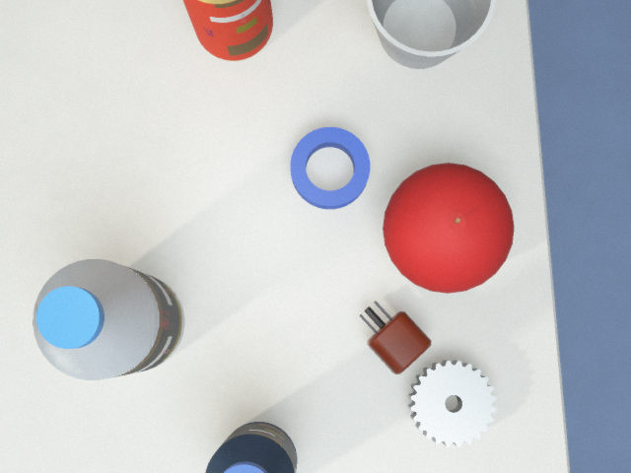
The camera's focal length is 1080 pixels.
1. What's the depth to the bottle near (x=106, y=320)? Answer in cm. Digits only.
54.1
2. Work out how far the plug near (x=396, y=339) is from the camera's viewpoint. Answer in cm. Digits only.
67.7
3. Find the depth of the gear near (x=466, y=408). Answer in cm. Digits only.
68.7
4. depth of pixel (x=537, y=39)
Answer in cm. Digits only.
145.2
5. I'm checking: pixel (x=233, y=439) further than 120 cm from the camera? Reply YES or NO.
NO
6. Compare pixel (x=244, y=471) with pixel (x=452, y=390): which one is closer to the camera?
pixel (x=244, y=471)
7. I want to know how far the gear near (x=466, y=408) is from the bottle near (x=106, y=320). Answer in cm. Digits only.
25.7
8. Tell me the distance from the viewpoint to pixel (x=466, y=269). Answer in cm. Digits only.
65.2
